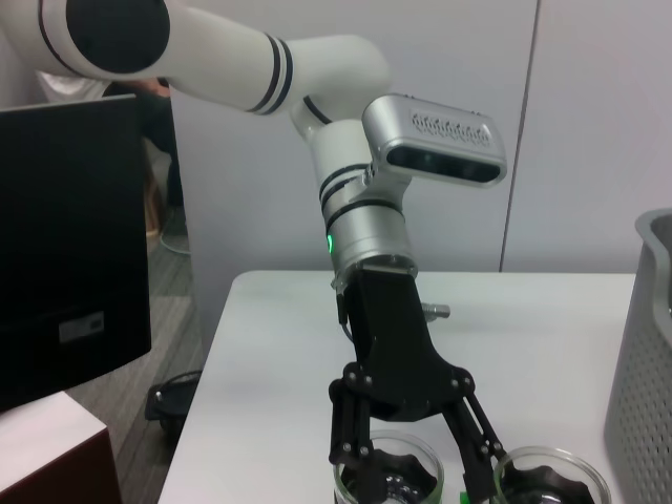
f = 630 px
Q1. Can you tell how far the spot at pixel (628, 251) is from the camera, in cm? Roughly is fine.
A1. 78 cm

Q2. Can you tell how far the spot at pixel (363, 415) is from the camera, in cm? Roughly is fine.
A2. 35 cm

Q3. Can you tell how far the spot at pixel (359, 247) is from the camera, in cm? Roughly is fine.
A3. 40 cm

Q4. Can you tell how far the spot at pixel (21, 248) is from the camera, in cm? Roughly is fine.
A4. 62 cm

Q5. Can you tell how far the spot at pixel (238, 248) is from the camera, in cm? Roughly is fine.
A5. 79 cm

